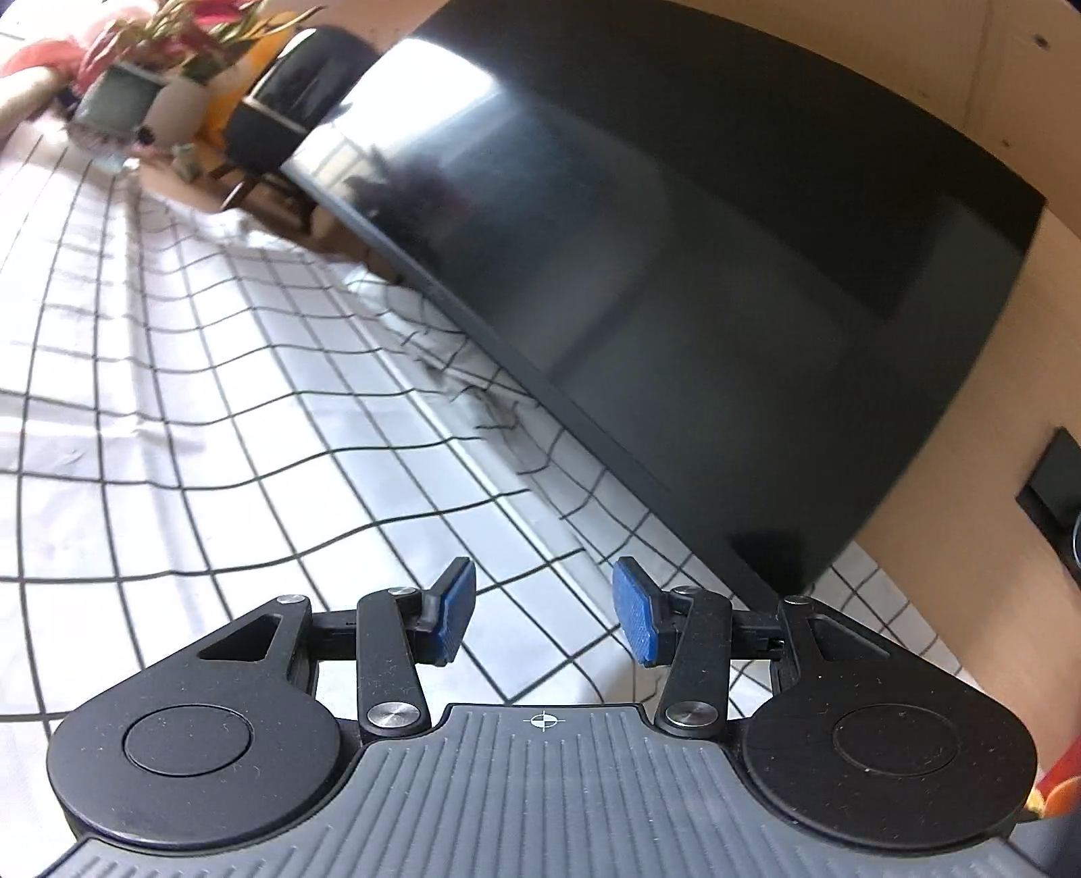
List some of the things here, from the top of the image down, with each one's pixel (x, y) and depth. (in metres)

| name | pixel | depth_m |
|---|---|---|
| black round speaker | [317, 69] | 0.520 |
| black flat-screen television | [752, 276] | 0.302 |
| white checkered tablecloth | [205, 420] | 0.217 |

